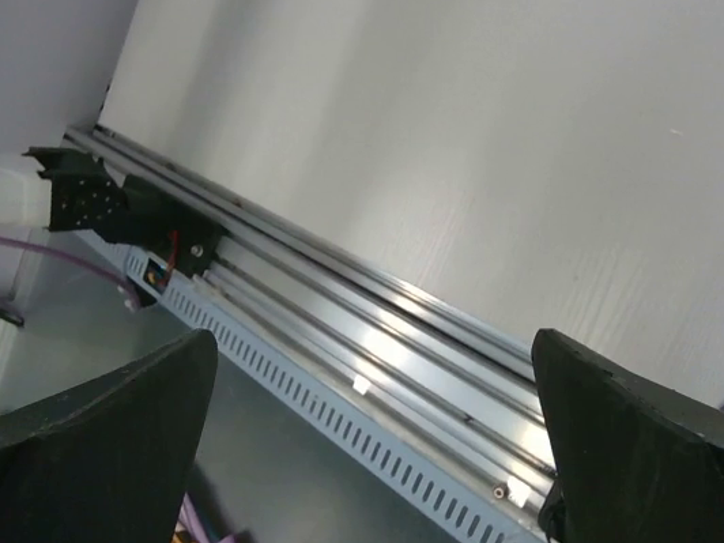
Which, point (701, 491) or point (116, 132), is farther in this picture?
point (116, 132)

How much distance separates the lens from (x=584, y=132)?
36.8 cm

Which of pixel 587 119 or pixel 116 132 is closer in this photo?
pixel 587 119

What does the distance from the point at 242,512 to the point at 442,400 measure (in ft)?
0.826

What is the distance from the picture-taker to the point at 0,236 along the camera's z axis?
801mm

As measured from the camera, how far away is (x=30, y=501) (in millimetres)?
73

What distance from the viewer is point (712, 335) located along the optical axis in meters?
0.316

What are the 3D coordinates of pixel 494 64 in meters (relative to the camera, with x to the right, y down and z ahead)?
(0.105, -0.163, 0.411)

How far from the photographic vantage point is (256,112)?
562 mm

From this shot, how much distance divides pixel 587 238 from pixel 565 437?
271mm

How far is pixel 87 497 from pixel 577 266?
34.3 cm

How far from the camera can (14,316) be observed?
0.839 m

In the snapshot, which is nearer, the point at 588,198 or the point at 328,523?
the point at 588,198

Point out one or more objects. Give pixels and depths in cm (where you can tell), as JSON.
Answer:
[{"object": "perforated cable tray", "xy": [359, 441]}, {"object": "rail", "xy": [359, 325], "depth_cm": 47.0}]

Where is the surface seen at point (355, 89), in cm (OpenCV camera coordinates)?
(-0.5, -16.8, 48.8)

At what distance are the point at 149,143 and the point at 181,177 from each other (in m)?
0.084

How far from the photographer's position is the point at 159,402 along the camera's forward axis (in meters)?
0.113

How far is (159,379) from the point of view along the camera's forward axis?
0.113 metres
